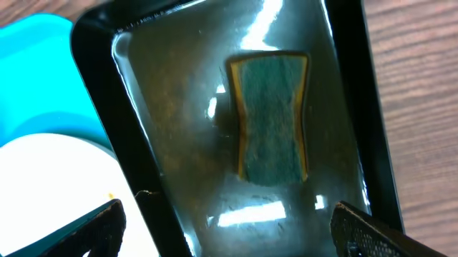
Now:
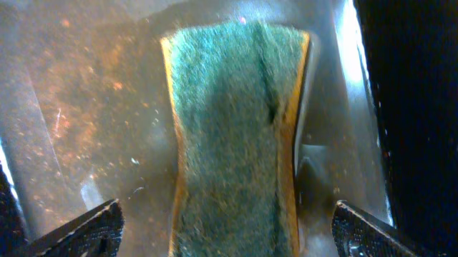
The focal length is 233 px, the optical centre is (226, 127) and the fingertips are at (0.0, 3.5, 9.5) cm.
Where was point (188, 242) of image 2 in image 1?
[249, 162]
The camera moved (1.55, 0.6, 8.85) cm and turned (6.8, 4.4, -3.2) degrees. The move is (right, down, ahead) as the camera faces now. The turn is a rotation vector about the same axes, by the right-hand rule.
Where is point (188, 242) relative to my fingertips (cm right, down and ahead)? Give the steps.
Match in image 1: (249, 162)
Lens distortion: small
With the camera's turn undone = (249, 162) rotated by (-6.8, -4.4, 3.2) degrees = (229, 191)
Shift in y = 191 - 242 = -51 px
Pixels from centre = 191 - 127 = 64 px
Depth = (focal length * move down - pixels from centre * move ahead) / shift = (233 * 0.6 - 64 * 8.85) / (-51) = (139.8 - 566.4) / (-51) = -426.6 / (-51) = 8.4 cm
Right of the camera = (x - centre x) * depth / focal length = (188 - 226) * 8.4 / 233 = -1.4 cm
Down from the camera = (y - centre y) * depth / focal length = (242 - 127) * 8.4 / 233 = 4.1 cm
Offset = (right, down, depth) - fingertips = (-1.4, 4.1, 8.4) - (0.0, 3.5, 9.5) = (-1.4, 0.6, -1.1) cm
Would closing now pinch that exact spot? yes
